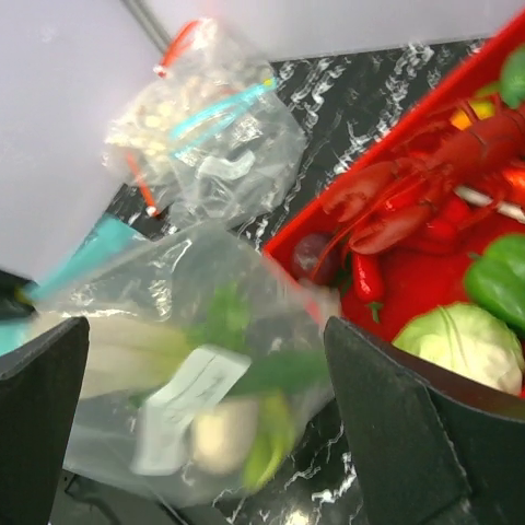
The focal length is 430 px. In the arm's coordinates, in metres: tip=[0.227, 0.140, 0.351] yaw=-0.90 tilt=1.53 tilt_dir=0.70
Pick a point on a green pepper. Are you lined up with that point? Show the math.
Green pepper: pixel (511, 281)
Spot straight below the gripper: (412, 483)
Offset right in the picture ≈ 0.129 m
Offset up in the picture ≈ 0.126 m
Picture right, in the arm's axes = (cos(yaw), sin(yaw)) = (cos(-0.90), sin(-0.90)) = (0.622, -0.783)
Picture up, in the arm's axes = (-sin(yaw), cos(yaw)) = (0.783, 0.622)
Move = offset right * picture right + offset up * picture up = 0.129 * (0.622, -0.783) + 0.126 * (0.783, 0.622) = (0.179, -0.023) m
Goal = tip + move = (0.227, 0.140) + (0.179, -0.023) = (0.406, 0.117) m
Length of the move = sqrt(0.179^2 + (-0.023)^2) = 0.180 m
Lined up (within 0.02 m)? 0.180 >= 0.02, so no
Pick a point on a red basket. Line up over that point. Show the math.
Red basket: pixel (423, 283)
Spot straight below the gripper: (412, 483)
Offset right in the picture ≈ 0.065 m
Offset up in the picture ≈ 0.186 m
Picture right, in the arm's axes = (cos(yaw), sin(yaw)) = (cos(-0.90), sin(-0.90)) = (0.622, -0.783)
Picture up, in the arm's axes = (-sin(yaw), cos(yaw)) = (0.783, 0.622)
Move = offset right * picture right + offset up * picture up = 0.065 * (0.622, -0.783) + 0.186 * (0.783, 0.622) = (0.186, 0.065) m
Goal = tip + move = (0.227, 0.140) + (0.186, 0.065) = (0.413, 0.205) m
Length of the move = sqrt(0.186^2 + 0.065^2) = 0.197 m
Lined up before the move (within 0.02 m)? 0.197 >= 0.02, so no
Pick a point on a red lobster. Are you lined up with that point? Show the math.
Red lobster: pixel (363, 199)
Spot straight below the gripper: (412, 483)
Offset right in the picture ≈ 0.040 m (measured in the arm's xy plane; from this camera angle, the point appears left of the landing spot)
Offset up in the picture ≈ 0.250 m
Picture right, in the arm's axes = (cos(yaw), sin(yaw)) = (cos(-0.90), sin(-0.90)) = (0.622, -0.783)
Picture up, in the arm's axes = (-sin(yaw), cos(yaw)) = (0.783, 0.622)
Move = offset right * picture right + offset up * picture up = 0.040 * (0.622, -0.783) + 0.250 * (0.783, 0.622) = (0.221, 0.124) m
Goal = tip + move = (0.227, 0.140) + (0.221, 0.124) = (0.448, 0.264) m
Length of the move = sqrt(0.221^2 + 0.124^2) = 0.253 m
Lined up (within 0.02 m)? 0.253 >= 0.02, so no
